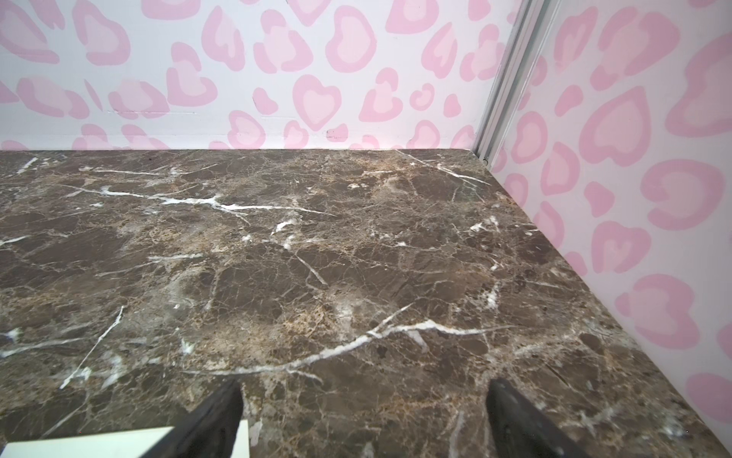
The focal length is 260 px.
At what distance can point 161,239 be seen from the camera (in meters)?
0.25

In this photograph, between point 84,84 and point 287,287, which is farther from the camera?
point 84,84

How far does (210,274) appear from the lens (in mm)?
228

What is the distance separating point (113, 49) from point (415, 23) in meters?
0.39

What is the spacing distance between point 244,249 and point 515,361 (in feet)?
0.82

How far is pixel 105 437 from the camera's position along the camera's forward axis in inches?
5.72

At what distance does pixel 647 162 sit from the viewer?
0.25 meters

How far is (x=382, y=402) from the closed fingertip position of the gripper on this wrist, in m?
0.09

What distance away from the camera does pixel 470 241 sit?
27.8 centimetres

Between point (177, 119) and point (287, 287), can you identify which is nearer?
point (287, 287)

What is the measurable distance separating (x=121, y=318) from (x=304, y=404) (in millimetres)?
156

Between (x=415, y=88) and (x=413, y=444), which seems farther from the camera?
(x=415, y=88)

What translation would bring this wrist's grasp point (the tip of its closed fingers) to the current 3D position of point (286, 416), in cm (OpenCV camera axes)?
(-4.7, 5.8, 6.5)

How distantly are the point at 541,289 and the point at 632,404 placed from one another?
0.09 meters

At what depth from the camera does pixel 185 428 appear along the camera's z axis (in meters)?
0.08

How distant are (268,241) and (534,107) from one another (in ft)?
1.33

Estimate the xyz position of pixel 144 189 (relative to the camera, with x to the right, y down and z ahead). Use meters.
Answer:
(-0.263, -0.045, 0.307)

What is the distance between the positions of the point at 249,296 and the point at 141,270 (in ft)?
0.34

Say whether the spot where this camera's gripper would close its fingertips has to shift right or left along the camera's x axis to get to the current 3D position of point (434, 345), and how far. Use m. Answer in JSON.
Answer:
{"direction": "right", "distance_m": 0.055}

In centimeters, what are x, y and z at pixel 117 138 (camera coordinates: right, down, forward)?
(-37.5, -13.0, 38.9)

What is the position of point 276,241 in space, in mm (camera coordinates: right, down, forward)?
(-89, 11, 262)

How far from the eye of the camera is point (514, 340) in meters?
0.20

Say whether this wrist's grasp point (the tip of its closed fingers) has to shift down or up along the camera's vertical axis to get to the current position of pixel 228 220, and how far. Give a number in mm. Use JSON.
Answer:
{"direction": "up", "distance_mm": 60}

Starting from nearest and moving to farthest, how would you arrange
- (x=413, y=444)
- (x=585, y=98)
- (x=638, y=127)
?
1. (x=413, y=444)
2. (x=638, y=127)
3. (x=585, y=98)

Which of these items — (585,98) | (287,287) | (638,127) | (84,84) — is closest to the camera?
(287,287)

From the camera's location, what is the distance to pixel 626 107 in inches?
10.39

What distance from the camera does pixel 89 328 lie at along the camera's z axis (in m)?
0.19
